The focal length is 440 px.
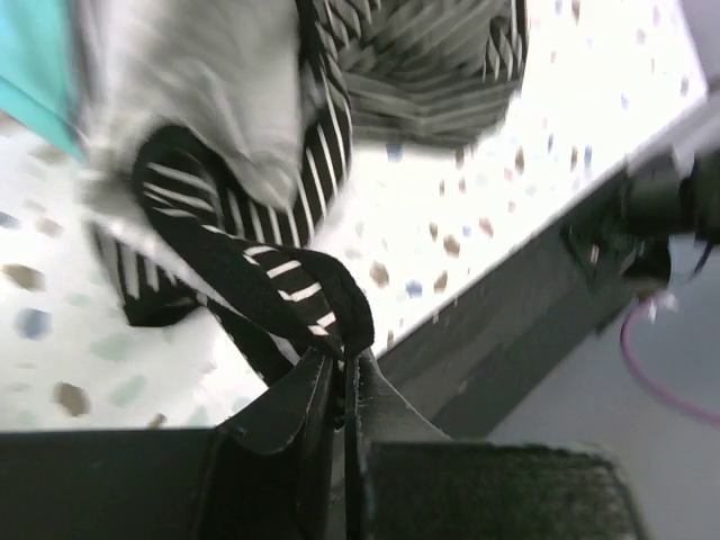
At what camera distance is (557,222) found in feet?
1.350

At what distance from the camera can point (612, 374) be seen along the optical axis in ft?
1.417

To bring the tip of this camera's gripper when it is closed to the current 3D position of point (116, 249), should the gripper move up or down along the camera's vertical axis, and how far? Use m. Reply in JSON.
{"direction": "up", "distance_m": 0.038}

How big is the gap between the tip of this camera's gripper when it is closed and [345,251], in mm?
172

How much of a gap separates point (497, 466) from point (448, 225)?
0.333 m

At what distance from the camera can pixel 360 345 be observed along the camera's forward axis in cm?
12.7

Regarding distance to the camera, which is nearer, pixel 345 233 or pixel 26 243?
pixel 26 243

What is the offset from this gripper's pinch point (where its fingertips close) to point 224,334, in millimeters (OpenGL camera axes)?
(-81, -14, -127)

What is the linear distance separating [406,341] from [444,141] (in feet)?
0.524

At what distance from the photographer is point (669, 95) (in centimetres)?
50.6

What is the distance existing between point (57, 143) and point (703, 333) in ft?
2.091

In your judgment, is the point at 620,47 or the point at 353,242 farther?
the point at 620,47

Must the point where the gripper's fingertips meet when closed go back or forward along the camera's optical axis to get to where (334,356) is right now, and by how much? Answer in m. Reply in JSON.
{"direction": "back", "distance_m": 0.030}

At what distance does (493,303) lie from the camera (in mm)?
371

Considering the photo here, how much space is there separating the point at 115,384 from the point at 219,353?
5.9cm

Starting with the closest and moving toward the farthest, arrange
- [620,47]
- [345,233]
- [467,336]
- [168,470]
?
[168,470] < [345,233] < [467,336] < [620,47]

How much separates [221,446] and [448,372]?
0.329 metres

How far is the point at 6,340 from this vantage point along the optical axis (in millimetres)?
226

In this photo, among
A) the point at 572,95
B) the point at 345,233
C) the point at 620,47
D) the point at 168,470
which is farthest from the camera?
the point at 620,47

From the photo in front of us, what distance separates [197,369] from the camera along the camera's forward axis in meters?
0.268

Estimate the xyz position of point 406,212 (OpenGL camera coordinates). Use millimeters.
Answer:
(30, 47, -338)

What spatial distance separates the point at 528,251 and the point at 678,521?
0.345m

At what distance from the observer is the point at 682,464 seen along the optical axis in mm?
471

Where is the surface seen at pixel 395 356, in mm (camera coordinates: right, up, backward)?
(21, -62, -328)

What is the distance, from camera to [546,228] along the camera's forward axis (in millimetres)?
405

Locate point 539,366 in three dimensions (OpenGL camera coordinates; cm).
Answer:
(15.3, -8.2, -38.8)

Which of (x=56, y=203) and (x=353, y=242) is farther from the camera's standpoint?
(x=353, y=242)
